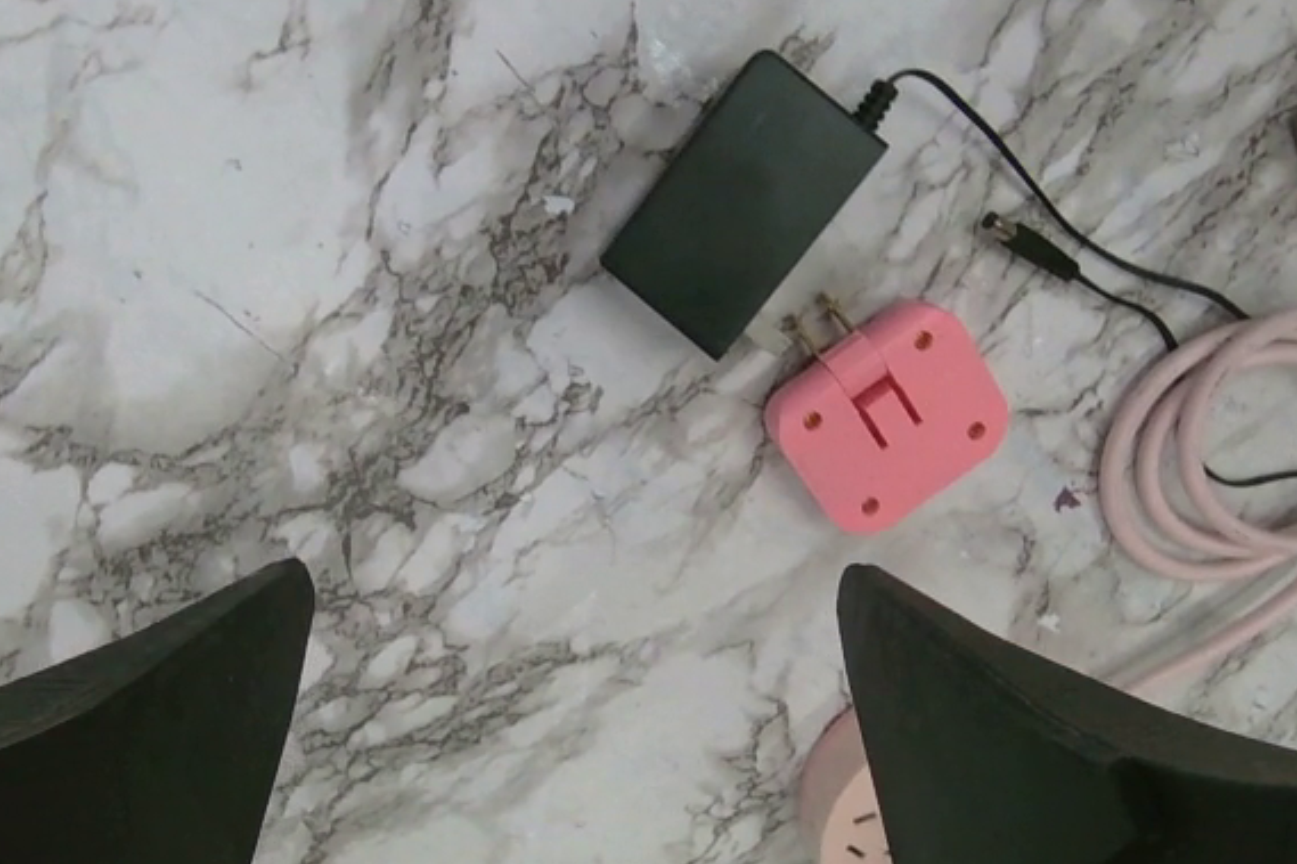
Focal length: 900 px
Query: Compared with the pink round socket block at (862, 858), is the pink square plug down or up in the picture?
Result: Up
Query: In this photo, which way must the black adapter travel vertically to reach the pink round socket block at (862, 858): up or down?
Result: Down
Query: Is the pink square plug narrow enough for a parallel gripper with a 30 mm stroke? (Y/N)
Result: N
Query: right or left: to end up in the horizontal centre of the frame, which way does the pink round socket block at (862, 858) move?
Result: Left
